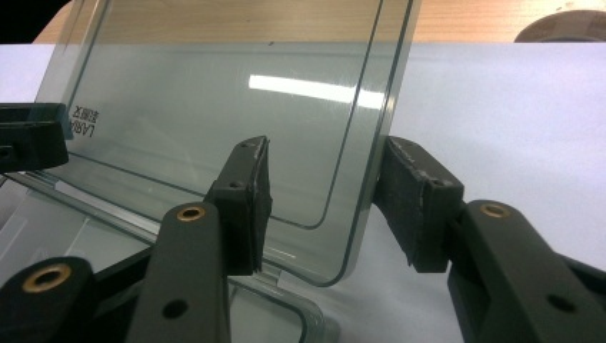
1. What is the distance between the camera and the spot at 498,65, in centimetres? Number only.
13.4
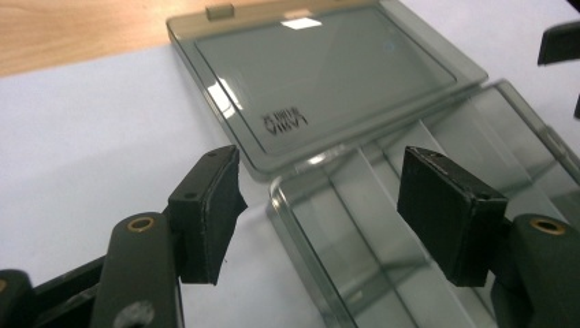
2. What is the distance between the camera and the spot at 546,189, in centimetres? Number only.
20.9
